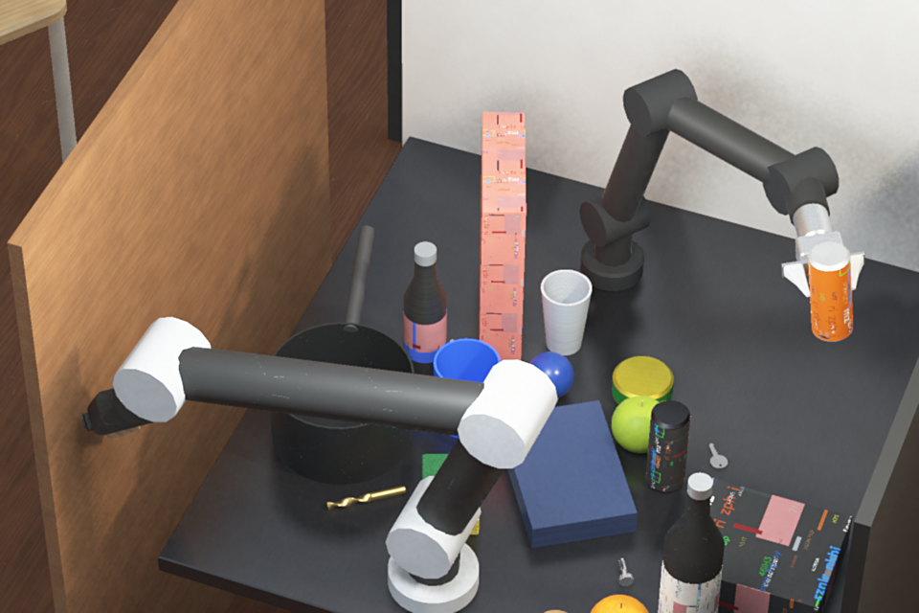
From the camera, how far is the box at (573, 480)? Tell me briefly.

I'd estimate 4.17 m.

What is the distance between the camera and the can at (667, 445)? Tell me briefly.

4.14 m from the camera.

Estimate the camera's range to the spot at pixel (648, 130). Tell me briefly.

Around 4.16 m.

So how far away from us is the bottle at (424, 311) in this picture? Tell me briefly.

Looks like 4.26 m.

Compute the depth of the spot at pixel (243, 550) in camera coordinates. Tell me briefly.

About 4.13 m.

If I'm looking through this camera, how far away is the spot at pixel (691, 172)? Tell me briefly.

It's 4.56 m away.

Give me the direct distance from the bottle at (424, 311) to the spot at pixel (648, 130). Tell me briefly.

Close to 0.40 m.

